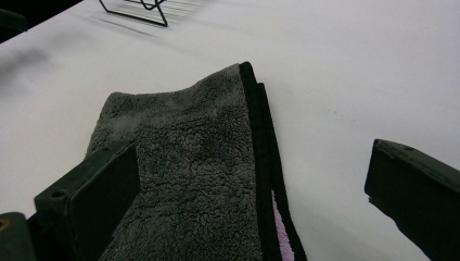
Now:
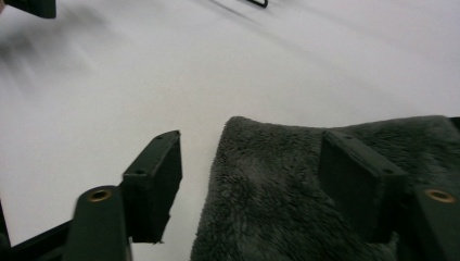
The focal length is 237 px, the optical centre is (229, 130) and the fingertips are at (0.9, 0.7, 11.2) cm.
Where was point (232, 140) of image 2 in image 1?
[109, 106]
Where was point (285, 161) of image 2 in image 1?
[145, 114]
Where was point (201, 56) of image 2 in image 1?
[115, 67]
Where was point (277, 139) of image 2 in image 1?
[141, 102]
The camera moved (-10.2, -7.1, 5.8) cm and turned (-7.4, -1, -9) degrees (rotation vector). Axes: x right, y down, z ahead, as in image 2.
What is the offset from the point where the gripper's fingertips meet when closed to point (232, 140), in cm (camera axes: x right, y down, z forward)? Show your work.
Match in image 1: (109, 106)
Lens distortion: small
Without the rotation = (109, 106) rotated by (7.4, 1, 9) degrees = (119, 56)
Shift in x = 119 - 232 = -113 px
Pixels from centre = 119 - 229 = -110 px
Depth = (focal length * move right - pixels from centre * move ahead) / shift = (237 * (-10.2) - (-110) * 5.8) / (-113) = (-2417.4 - (-638)) / (-113) = -1779.4 / (-113) = 15.7 cm
Right of the camera = (x - centre x) * depth / focal length = (232 - 229) * 15.7 / 237 = 0.2 cm
Down from the camera = (y - centre y) * depth / focal length = (140 - 130) * 15.7 / 237 = 0.7 cm
Offset = (right, down, depth) - fingertips = (0.2, 0.7, 15.7) - (0.9, 0.7, 11.2) = (-0.7, 0.0, 4.5) cm
If I closed now, would that point be between the fingertips? no
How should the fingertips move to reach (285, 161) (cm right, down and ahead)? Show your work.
Match in image 1: (145, 114)
Lens distortion: small
Without the rotation = (145, 114) rotated by (7.4, 1, 9) degrees = (154, 70)
Shift in x = 154 - 285 = -131 px
Pixels from centre = 154 - 229 = -75 px
Depth = (focal length * move right - pixels from centre * move ahead) / shift = (237 * (-10.2) - (-75) * 5.8) / (-131) = (-2417.4 - (-435)) / (-131) = -1982.4 / (-131) = 15.1 cm
Right of the camera = (x - centre x) * depth / focal length = (285 - 229) * 15.1 / 237 = 3.6 cm
Down from the camera = (y - centre y) * depth / focal length = (161 - 130) * 15.1 / 237 = 2.0 cm
Offset = (right, down, depth) - fingertips = (3.6, 2.0, 15.1) - (0.9, 0.7, 11.2) = (2.7, 1.3, 3.9) cm
If I closed now, would that point be between the fingertips? no
